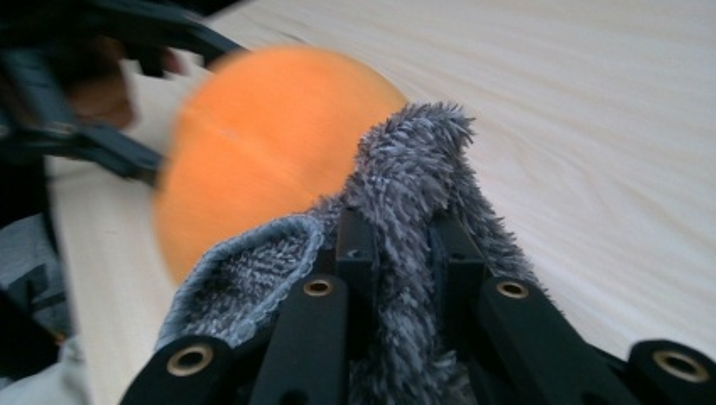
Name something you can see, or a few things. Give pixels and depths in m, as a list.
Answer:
- cloth (406, 220): 0.085 m
- pouch (245, 270): 0.096 m

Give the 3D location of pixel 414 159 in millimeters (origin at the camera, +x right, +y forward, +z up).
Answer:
(14, 89, 10)

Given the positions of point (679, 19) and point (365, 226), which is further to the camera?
point (679, 19)

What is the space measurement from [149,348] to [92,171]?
197mm

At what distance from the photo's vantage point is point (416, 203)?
8.6cm

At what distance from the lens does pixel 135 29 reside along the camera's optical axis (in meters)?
0.183

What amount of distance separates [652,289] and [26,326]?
0.532 metres

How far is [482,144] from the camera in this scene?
0.223m

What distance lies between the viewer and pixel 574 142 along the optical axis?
0.207 metres

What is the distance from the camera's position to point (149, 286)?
205 mm

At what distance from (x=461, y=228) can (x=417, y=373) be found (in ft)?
0.106

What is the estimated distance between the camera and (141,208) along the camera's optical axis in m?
0.254

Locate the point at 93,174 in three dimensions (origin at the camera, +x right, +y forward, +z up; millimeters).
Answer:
(-215, 297, 23)

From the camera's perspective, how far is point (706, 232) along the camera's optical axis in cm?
15.7

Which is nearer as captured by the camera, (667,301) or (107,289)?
(667,301)

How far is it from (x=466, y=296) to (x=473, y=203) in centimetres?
3.2

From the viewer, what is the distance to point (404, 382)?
0.231 ft

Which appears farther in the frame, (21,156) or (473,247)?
(21,156)
